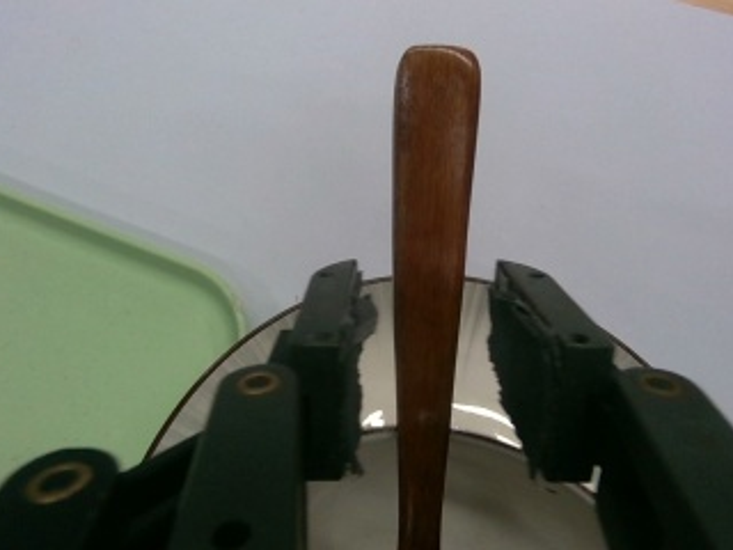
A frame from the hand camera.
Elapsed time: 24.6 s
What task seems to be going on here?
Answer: Probably grasping or releasing a wooden utensil at a bowl.
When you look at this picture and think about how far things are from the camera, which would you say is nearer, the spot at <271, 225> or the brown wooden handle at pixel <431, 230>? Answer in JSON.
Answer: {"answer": "brown wooden handle at pixel <431, 230>"}
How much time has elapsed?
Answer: 24.6 seconds
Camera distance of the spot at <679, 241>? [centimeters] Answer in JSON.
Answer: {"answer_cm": 20.8}
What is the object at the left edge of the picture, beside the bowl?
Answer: It is a light green tray with a raised rim and a rounded corner.
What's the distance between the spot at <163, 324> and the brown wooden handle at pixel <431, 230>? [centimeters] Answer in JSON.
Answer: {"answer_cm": 14.2}
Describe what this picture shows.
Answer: A dark two-fingered gripper is positioned around a brown wooden utensil handle above a pale, dark-rimmed bowl, with a green tray to the left on a white surface.
